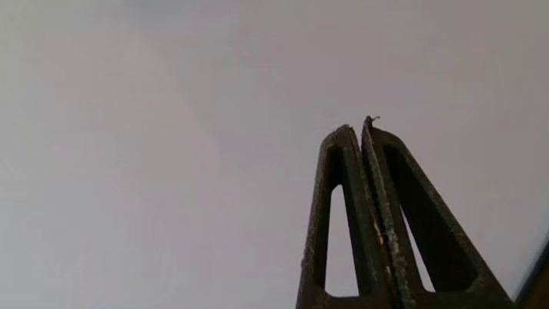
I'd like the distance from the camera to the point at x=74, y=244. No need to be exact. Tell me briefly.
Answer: Approximately 54 cm.
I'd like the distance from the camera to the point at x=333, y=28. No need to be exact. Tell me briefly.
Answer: Approximately 38 cm.
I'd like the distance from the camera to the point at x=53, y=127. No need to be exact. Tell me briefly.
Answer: Approximately 44 cm.
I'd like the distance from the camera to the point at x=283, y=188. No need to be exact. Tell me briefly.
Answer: Approximately 49 cm.
